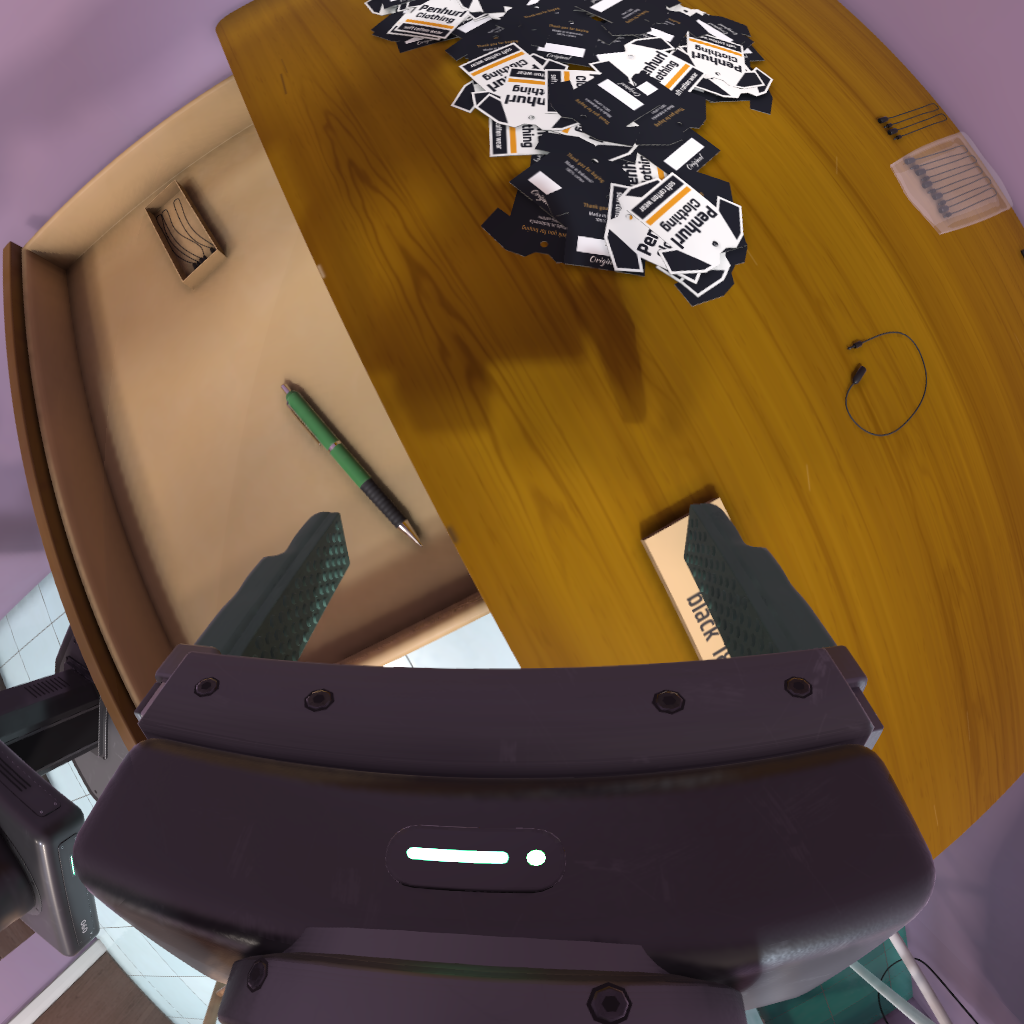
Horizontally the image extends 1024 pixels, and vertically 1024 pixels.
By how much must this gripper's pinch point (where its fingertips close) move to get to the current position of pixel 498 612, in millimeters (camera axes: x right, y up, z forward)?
(-6, -35, 54)

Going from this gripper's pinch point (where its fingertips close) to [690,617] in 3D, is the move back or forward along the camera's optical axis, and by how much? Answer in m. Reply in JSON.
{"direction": "forward", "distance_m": 0.044}

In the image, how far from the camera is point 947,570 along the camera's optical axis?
211 millimetres

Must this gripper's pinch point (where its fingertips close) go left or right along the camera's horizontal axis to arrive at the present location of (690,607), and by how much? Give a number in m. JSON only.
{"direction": "right", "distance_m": 0.075}

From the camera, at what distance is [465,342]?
8.68 inches

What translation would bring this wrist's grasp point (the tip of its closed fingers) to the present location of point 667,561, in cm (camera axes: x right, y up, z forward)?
(6.4, -1.3, 4.5)

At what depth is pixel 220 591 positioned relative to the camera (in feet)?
1.04

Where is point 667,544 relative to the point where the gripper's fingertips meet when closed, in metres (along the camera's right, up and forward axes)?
(0.064, -0.006, 0.045)

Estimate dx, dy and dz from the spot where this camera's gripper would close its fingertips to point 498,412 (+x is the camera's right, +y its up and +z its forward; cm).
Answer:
(-0.6, 5.0, 5.6)

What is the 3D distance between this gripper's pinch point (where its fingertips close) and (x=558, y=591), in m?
0.06

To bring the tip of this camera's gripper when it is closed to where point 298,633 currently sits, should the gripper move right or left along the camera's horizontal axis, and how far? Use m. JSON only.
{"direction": "left", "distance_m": 0.057}

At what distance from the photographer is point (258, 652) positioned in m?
0.10

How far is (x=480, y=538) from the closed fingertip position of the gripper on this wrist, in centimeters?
5.7

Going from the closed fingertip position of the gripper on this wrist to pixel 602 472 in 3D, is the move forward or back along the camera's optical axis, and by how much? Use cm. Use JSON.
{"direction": "forward", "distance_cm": 5.4}

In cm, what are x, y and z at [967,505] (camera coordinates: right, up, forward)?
(25.3, 0.4, 21.1)

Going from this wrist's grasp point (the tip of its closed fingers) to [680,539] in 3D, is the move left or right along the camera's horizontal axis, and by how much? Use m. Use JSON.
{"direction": "right", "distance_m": 0.070}

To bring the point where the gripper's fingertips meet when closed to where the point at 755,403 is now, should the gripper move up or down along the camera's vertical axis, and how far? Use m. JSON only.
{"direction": "up", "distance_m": 0.057}

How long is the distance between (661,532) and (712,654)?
0.06m
